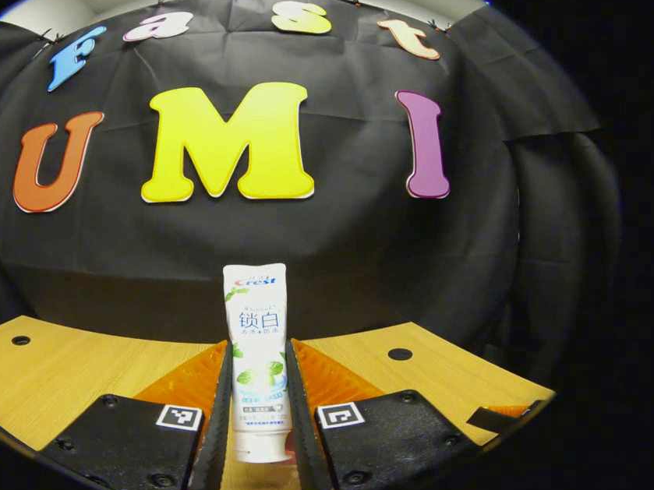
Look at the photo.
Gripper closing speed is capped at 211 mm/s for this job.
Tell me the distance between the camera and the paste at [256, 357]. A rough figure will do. 110 mm.
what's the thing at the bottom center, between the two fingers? It's a white Crest toothpaste tube with green leaves printed on it.
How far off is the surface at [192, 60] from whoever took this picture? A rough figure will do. 363 mm.
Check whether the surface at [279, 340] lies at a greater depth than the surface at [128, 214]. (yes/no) No.
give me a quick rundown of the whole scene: A gripper with orange and black fingers is holding a white Crest toothpaste tube upright, cap down, over a light wood surface. Behind it is a black cloth backdrop with colorful letters reading "Fast UMI". Each side of the gripper has a black-and-white square marker on it.
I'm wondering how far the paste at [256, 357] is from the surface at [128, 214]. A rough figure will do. 428 mm.
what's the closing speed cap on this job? The cap is 211 mm/s.
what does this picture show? A wide-angle view of a gripper holding a Crest toothpaste tube in front of a black backdrop with colorful letters.
